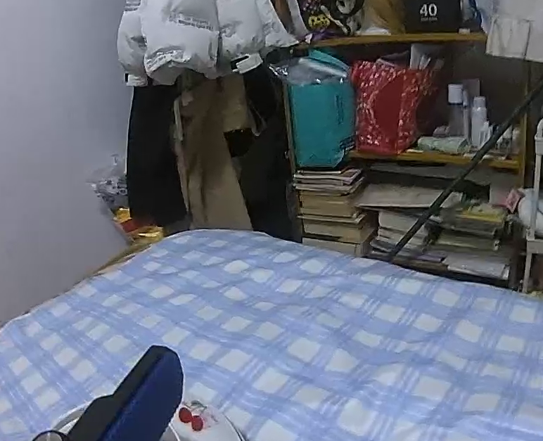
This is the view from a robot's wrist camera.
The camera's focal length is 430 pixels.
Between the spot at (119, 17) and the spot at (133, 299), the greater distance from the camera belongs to the spot at (119, 17).
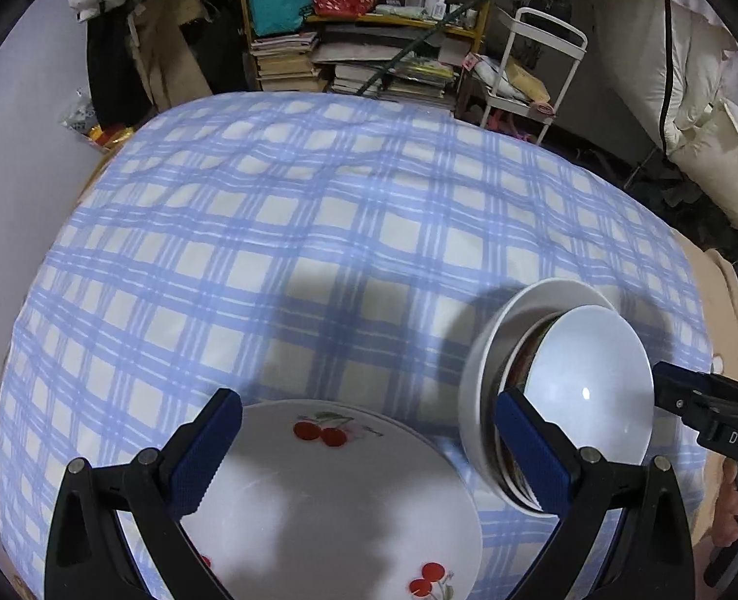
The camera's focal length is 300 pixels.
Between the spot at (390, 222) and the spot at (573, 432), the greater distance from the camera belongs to the spot at (390, 222).
